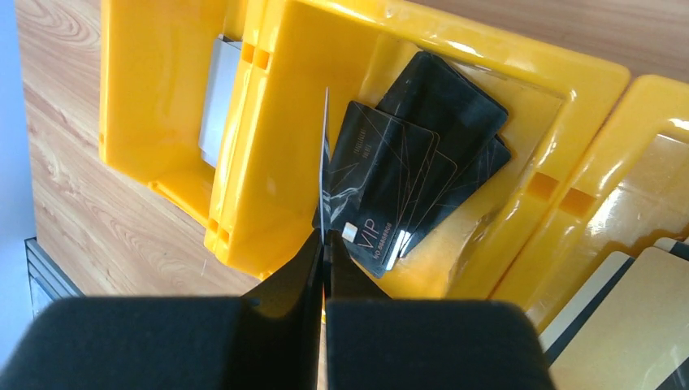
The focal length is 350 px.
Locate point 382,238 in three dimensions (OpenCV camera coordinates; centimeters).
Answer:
(2.4, 2.7, 20.5)

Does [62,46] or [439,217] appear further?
[62,46]

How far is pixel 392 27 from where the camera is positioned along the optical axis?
11.1 centimetres

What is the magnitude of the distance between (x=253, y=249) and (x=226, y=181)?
0.047m

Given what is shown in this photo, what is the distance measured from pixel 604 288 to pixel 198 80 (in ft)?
0.891

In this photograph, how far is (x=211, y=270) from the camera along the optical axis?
325mm

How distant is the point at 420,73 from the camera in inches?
7.05

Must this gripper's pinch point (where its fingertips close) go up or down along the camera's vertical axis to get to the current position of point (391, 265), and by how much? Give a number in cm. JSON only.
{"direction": "down", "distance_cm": 2.3}

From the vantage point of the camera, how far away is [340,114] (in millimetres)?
198

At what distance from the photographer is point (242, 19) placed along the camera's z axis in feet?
0.773

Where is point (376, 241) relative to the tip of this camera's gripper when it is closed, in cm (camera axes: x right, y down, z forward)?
(2.7, 0.9, 5.8)

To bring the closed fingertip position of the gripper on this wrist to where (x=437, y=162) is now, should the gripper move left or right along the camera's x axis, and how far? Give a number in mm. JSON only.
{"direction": "right", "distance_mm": 56}

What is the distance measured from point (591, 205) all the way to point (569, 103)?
0.091ft

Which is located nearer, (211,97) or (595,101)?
(595,101)

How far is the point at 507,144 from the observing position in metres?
0.166

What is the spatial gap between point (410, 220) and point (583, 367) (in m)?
0.107

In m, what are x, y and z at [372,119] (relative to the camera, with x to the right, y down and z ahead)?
(0.017, -0.041, 0.195)

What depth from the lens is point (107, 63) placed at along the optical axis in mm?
202

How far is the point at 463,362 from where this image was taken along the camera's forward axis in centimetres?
3.0

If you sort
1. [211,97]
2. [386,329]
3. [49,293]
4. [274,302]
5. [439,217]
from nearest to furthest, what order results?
1. [386,329]
2. [274,302]
3. [439,217]
4. [211,97]
5. [49,293]

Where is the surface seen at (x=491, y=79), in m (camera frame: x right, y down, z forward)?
(0.071, -0.053, 0.163)

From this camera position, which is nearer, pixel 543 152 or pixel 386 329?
pixel 386 329

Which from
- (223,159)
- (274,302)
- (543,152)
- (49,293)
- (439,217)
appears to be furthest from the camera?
(49,293)

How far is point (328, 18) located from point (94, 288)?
522 millimetres

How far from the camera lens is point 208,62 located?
251 millimetres

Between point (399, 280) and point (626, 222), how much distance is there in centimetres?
11.6

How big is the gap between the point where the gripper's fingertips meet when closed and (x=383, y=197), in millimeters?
61
